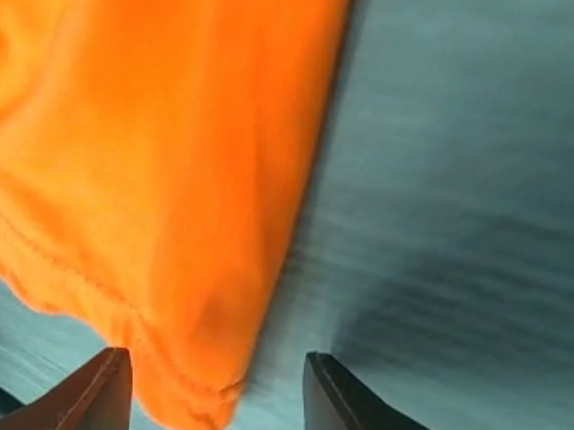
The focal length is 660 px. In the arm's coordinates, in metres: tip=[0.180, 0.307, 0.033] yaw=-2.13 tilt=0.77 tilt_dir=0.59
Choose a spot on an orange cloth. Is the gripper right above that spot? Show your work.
Orange cloth: pixel (91, 68)
Spot straight below the gripper: (249, 343)
Gap right in the image ≈ -0.038 m
Gap up in the image ≈ 0.060 m
Image right, in the arm's axes = (cos(yaw), sin(yaw)) = (cos(-2.13), sin(-2.13)) = (-0.531, -0.848)
Image up, in the arm's axes = (-sin(yaw), cos(yaw)) = (0.848, -0.531)
Move = gap right × image right + gap up × image up = -0.038 × (-0.531, -0.848) + 0.060 × (0.848, -0.531) = (0.071, 0.000) m
Target = tip + move = (0.180, 0.307) + (0.071, 0.000) = (0.251, 0.307) m
Distance to move = √(0.071² + 0.000²) = 0.071 m
Lined up (within 0.02 m)? 0.071 ≥ 0.02, so no
